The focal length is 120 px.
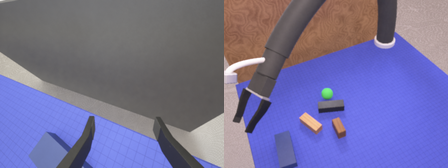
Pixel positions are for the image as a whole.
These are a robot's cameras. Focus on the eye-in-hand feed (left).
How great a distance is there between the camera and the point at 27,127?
0.258m

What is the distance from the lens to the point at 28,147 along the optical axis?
0.231m

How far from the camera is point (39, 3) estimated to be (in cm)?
39.4

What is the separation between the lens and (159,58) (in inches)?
15.01

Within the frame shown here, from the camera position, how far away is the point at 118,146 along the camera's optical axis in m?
0.187

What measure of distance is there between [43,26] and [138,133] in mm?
563

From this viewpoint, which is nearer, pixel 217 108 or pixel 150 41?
pixel 150 41

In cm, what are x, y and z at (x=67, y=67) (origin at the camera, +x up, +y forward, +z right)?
(11.5, 81.7, -31.2)

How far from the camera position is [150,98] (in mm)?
677

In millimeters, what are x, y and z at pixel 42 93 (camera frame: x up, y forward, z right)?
(-24, 297, -178)

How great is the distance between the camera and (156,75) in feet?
1.520

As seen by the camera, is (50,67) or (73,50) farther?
(50,67)

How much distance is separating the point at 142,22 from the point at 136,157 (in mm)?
298

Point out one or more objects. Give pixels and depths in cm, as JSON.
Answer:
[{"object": "block", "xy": [50, 152], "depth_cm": 18.8}]

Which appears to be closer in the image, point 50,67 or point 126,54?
point 126,54

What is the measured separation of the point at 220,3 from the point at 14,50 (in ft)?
4.367

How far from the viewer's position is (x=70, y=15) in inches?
14.96

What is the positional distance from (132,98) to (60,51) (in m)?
0.535
